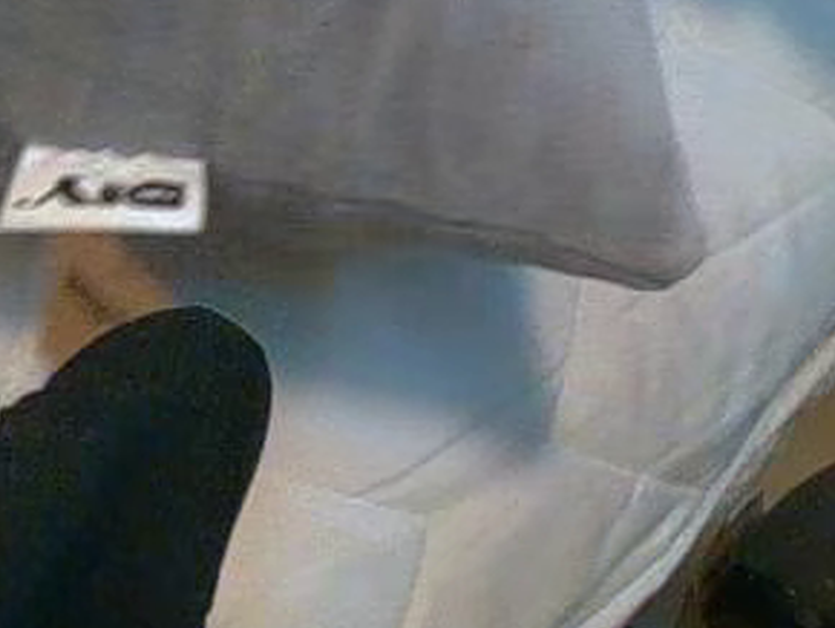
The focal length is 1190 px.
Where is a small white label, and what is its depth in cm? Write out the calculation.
Position in the image: (107, 191)
Endpoints: (8, 188), (209, 193)
Apparent span = sqrt((209 - 8)^2 + (193 - 188)^2) = 201 px
Physical span ≈ 2.6 cm
Depth = focal length * physical span / apparent span = 1190 * 2.6 / 201 = 15.4 cm
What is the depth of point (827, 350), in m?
0.372
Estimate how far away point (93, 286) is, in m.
0.233
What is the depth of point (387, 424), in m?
0.256
